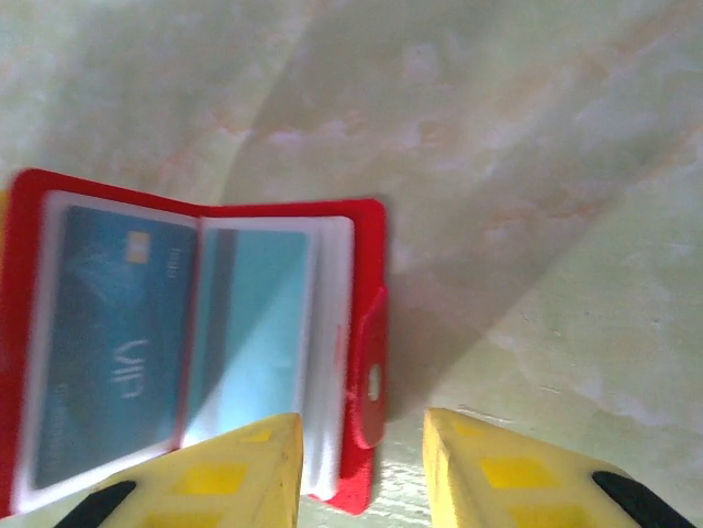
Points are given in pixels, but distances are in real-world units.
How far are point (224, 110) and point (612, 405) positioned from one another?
7.14 inches

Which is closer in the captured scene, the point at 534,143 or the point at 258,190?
the point at 534,143

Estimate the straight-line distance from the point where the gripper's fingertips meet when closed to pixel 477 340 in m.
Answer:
0.056

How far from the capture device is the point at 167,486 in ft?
0.209

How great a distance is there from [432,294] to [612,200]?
5.9 cm

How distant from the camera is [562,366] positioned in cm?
12.2

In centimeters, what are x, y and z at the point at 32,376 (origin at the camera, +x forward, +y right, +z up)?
(12.3, -9.4, -3.3)

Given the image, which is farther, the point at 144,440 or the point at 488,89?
the point at 144,440

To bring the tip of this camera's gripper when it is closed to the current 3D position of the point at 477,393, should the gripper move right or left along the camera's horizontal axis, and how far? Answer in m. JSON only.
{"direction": "right", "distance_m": 0.036}

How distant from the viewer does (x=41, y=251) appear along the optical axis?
0.123 metres

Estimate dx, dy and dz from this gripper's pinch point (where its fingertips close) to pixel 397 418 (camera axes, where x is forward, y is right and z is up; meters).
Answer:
(0.050, 0.013, -0.015)

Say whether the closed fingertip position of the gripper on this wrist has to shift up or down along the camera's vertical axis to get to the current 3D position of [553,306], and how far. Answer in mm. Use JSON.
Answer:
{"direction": "up", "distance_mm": 24}

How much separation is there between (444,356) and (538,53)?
0.099 meters

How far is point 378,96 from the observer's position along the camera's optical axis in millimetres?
154

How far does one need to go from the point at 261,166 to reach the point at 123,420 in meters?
0.108

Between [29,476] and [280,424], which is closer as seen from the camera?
[280,424]

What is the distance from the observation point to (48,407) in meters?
0.127

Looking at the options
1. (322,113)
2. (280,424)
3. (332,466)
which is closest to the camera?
(280,424)

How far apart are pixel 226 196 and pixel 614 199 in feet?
0.472

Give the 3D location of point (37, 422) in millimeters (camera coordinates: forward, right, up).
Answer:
(125, -94, -47)

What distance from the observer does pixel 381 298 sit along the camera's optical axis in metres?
0.145

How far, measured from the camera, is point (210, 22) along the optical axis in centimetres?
19.5

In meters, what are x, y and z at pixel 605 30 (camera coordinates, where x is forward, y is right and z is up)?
(0.123, 0.073, 0.068)

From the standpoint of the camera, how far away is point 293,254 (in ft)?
0.507

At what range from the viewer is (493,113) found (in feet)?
0.444

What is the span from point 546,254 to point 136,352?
14.1 cm

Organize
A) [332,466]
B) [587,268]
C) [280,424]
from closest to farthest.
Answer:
[280,424]
[587,268]
[332,466]
